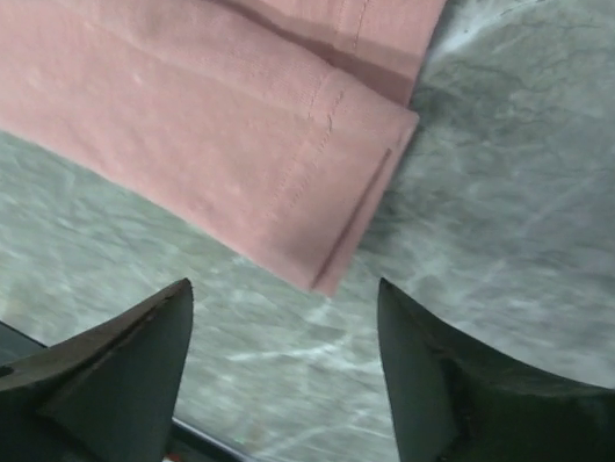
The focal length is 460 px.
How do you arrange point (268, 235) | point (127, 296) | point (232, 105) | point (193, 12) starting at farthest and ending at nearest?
point (127, 296) > point (268, 235) > point (232, 105) > point (193, 12)

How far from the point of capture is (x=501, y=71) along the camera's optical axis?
12.3 cm

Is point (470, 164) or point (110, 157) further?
point (110, 157)

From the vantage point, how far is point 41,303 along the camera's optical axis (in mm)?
337

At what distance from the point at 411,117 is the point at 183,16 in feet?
0.233

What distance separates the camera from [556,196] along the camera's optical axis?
140mm

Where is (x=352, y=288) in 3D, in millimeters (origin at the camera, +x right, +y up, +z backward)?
(19, -25, -199)

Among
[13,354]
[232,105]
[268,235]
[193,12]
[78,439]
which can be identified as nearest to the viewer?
[78,439]

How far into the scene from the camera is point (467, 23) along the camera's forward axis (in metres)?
0.119

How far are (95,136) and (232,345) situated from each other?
0.141m

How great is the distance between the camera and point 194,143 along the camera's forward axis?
17.3 cm

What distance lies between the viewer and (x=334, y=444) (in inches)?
11.98

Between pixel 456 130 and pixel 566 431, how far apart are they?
105 millimetres

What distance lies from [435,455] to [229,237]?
12.3 centimetres

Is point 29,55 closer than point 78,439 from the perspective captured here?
No

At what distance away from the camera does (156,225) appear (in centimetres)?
22.2

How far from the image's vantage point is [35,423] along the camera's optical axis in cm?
6.2

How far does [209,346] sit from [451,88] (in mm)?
214

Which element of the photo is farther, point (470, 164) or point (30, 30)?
point (30, 30)

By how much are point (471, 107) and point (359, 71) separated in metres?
0.034

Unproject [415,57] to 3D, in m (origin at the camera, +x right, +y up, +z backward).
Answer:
(0.030, 0.048, -0.126)

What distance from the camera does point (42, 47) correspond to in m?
0.171

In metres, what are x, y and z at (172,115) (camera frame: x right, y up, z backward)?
(-0.051, 0.043, -0.169)
